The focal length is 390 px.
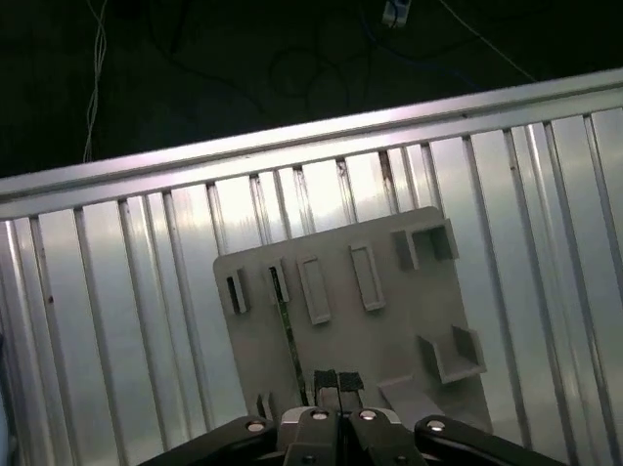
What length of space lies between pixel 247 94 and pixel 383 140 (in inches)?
35.20

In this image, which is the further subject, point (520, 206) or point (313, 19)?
point (313, 19)

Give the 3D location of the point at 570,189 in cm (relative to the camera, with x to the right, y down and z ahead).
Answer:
(24.2, -4.1, 36.0)

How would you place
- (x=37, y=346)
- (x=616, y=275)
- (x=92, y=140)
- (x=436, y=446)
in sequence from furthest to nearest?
(x=92, y=140)
(x=616, y=275)
(x=37, y=346)
(x=436, y=446)

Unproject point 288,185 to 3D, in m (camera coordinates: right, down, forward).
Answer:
(-0.021, -0.043, 0.352)

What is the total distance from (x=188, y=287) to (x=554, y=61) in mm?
1347

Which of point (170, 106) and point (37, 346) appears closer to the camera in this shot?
point (37, 346)

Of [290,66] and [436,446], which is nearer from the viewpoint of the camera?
[436,446]

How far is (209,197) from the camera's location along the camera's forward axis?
35.3 cm

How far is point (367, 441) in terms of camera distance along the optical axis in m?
0.10

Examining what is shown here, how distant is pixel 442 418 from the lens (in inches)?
4.66

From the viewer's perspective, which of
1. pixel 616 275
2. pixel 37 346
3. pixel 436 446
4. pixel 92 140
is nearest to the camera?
pixel 436 446

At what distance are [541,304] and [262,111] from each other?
0.97m

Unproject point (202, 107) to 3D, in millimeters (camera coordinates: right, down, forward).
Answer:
(-320, -369, 1142)

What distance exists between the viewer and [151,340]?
0.34m

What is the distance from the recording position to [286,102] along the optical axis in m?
1.15

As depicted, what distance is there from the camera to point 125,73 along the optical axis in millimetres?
1145

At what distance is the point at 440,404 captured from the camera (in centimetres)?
33.8

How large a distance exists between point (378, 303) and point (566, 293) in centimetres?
18.1

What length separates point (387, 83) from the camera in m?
1.17

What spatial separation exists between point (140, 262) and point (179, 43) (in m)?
1.03

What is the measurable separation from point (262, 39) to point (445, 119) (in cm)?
96.5

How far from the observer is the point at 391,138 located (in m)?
0.36
